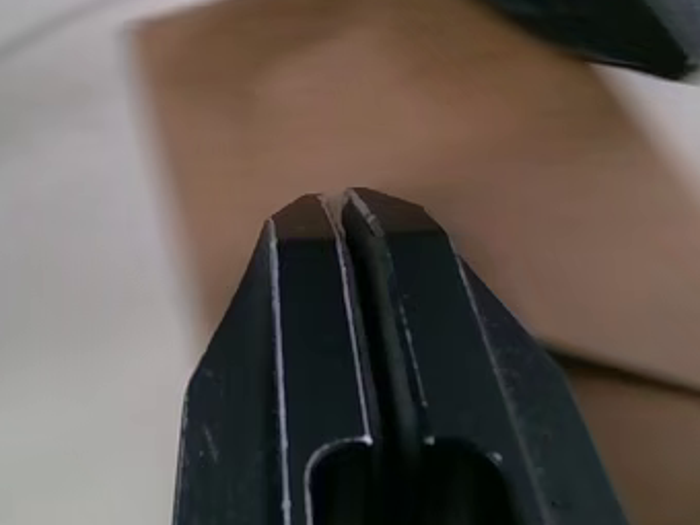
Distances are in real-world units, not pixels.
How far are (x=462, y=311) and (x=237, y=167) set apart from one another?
54 millimetres

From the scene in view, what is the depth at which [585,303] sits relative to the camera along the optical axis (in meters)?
0.098

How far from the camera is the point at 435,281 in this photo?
75 millimetres

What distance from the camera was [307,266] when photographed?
0.247 feet

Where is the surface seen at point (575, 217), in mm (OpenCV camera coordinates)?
(28, -6, 104)

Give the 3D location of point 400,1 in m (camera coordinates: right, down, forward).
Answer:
(0.008, -0.041, 0.124)

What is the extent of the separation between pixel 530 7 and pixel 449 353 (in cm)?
6.0

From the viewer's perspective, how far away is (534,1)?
0.107m

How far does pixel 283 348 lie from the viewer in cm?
6.7

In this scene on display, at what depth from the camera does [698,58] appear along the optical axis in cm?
9.6

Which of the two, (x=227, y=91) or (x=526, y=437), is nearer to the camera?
(x=526, y=437)

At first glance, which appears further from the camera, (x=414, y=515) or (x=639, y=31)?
(x=639, y=31)

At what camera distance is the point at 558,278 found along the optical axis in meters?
0.100

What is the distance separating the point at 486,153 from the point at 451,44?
19 millimetres

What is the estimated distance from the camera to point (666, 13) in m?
0.096

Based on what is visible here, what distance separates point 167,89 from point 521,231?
0.197ft

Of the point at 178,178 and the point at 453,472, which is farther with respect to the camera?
the point at 178,178

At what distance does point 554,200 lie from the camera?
0.106 m

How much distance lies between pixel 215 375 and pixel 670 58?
0.067 meters

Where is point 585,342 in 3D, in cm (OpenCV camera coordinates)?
(2.6, 0.9, 9.6)
